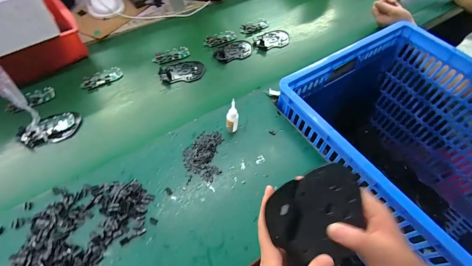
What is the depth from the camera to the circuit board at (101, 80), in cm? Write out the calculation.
Opposite edges: (80, 86), (122, 71)
Physical size parallel to the image plane ~ 11.2 cm
Size in the image = sqrt((122 - 80)**2 + (86 - 71)**2) = 45 px
Focal length ~ 240 px
Distance = focal length * physical size / size in the image = 240 * 11.2 / 45 = 59.7 cm
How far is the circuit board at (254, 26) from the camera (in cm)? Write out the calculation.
Opposite edges: (240, 32), (268, 23)
Physical size parallel to the image plane ~ 9.3 cm
Size in the image = sqrt((268 - 240)**2 + (32 - 23)**2) = 29 px
Distance = focal length * physical size / size in the image = 240 * 9.3 / 29 = 77.0 cm
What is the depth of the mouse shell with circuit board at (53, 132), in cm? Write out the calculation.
Opposite edges: (17, 139), (82, 120)
Physical size parallel to the image plane ~ 14.2 cm
Size in the image = sqrt((82 - 17)**2 + (139 - 120)**2) = 68 px
Distance = focal length * physical size / size in the image = 240 * 14.2 / 68 = 50.1 cm
